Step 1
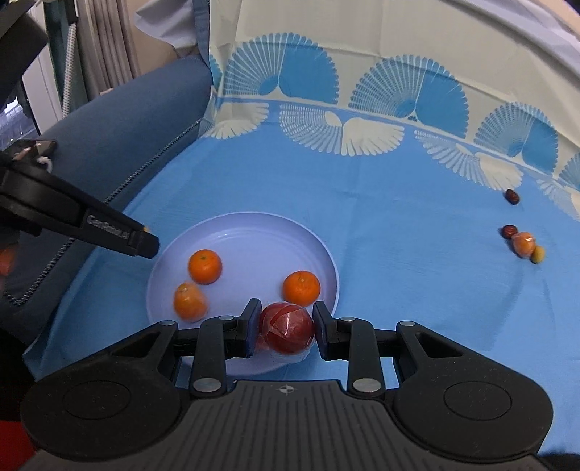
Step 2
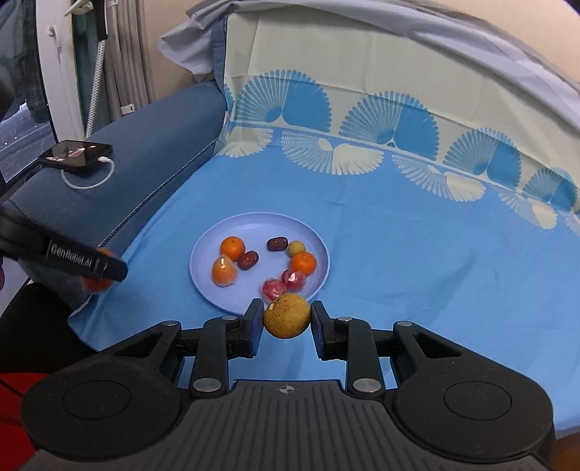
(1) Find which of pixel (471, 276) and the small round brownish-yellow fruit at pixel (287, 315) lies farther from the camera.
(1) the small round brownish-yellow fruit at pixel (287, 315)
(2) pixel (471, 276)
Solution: (2)
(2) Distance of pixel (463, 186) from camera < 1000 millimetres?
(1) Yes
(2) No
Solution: (1)
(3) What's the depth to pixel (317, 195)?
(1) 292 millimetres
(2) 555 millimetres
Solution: (2)
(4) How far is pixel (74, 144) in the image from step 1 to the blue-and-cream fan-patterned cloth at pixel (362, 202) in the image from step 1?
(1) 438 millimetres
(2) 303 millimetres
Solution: (1)
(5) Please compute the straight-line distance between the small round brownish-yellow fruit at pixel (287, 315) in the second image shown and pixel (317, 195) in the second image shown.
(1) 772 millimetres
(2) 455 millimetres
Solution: (2)
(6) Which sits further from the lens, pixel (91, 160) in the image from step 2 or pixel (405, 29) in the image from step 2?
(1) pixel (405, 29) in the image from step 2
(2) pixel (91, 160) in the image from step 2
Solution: (1)
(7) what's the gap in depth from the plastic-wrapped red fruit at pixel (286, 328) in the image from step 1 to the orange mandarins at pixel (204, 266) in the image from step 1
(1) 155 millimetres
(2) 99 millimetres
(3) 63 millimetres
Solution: (1)
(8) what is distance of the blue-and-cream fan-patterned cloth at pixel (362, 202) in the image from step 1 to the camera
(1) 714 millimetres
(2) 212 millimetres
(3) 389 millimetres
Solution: (3)
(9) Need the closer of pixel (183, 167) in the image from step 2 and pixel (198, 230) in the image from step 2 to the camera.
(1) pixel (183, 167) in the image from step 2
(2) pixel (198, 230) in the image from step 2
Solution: (2)
